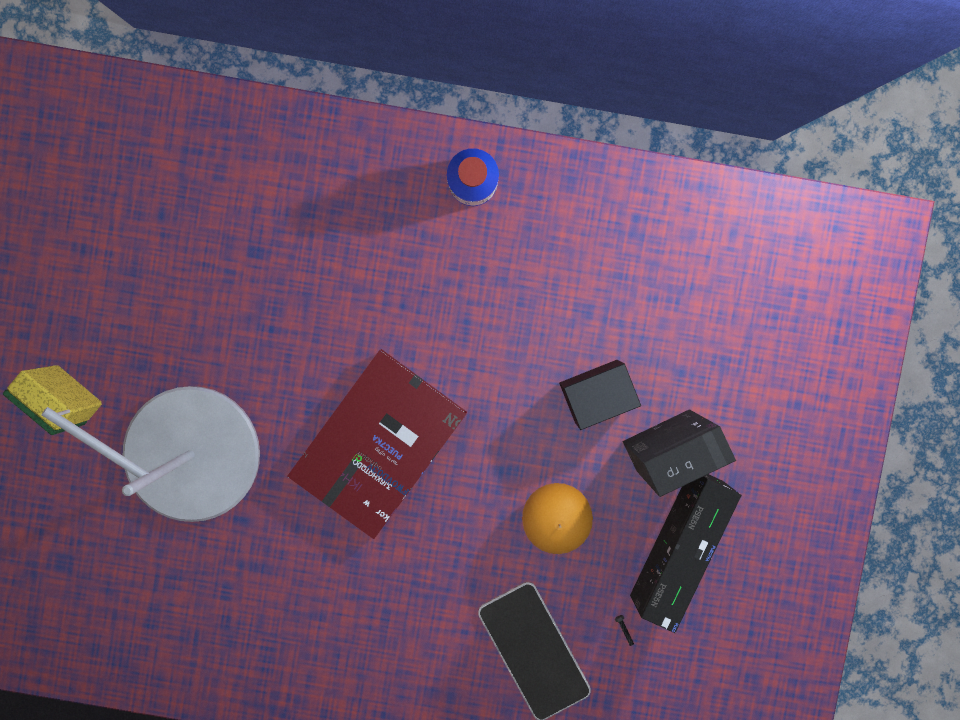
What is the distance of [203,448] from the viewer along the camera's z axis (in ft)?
4.44

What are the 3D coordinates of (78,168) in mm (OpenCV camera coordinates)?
(-454, -216, 1348)

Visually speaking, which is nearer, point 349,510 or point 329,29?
point 349,510

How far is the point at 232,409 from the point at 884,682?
1554 millimetres

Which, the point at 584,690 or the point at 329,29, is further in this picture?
the point at 329,29

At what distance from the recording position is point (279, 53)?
224.9cm

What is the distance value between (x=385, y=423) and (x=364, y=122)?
0.34 m

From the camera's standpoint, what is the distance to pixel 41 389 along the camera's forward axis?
1.18 m

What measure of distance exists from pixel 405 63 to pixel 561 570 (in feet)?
3.60

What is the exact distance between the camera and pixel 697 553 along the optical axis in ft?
4.19

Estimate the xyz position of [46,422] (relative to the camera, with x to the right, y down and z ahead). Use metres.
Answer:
(-0.431, 0.062, 1.186)

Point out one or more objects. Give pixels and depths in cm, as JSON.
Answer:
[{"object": "phone", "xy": [534, 651], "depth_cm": 137.4}]

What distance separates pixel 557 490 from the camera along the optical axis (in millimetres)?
1316

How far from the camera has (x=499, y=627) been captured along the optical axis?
1.37 meters

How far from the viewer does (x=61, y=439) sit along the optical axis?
4.482ft

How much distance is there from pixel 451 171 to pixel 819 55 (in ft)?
1.91

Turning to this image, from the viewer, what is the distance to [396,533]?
1374 millimetres
